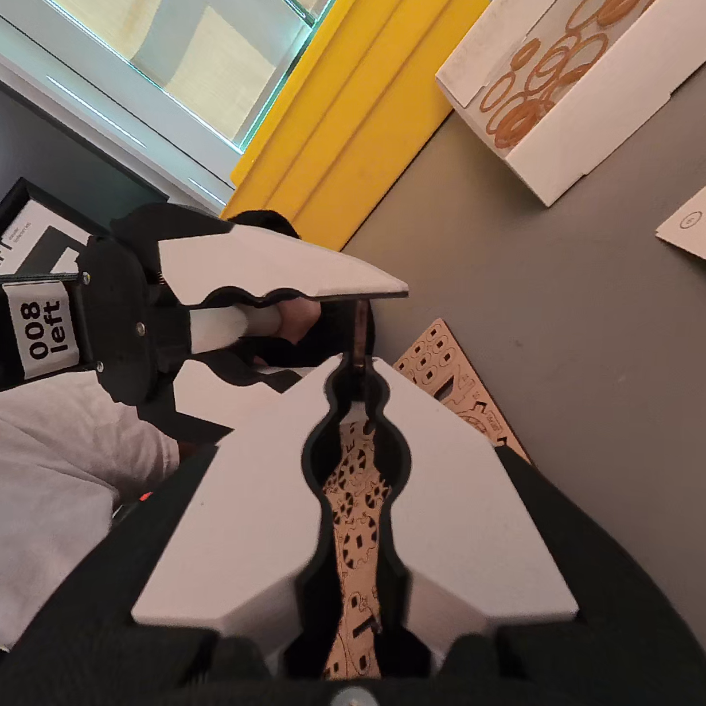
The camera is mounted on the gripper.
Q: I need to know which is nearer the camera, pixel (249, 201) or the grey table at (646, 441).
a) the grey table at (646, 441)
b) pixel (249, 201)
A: a) the grey table at (646, 441)
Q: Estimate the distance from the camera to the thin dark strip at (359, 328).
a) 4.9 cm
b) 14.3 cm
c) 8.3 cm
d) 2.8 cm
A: b) 14.3 cm
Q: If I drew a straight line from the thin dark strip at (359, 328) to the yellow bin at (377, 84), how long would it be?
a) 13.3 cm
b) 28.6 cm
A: b) 28.6 cm
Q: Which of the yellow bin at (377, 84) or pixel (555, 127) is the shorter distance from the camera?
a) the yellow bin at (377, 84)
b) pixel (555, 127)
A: b) pixel (555, 127)
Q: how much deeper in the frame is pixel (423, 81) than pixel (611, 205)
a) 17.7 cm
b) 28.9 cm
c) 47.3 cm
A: a) 17.7 cm
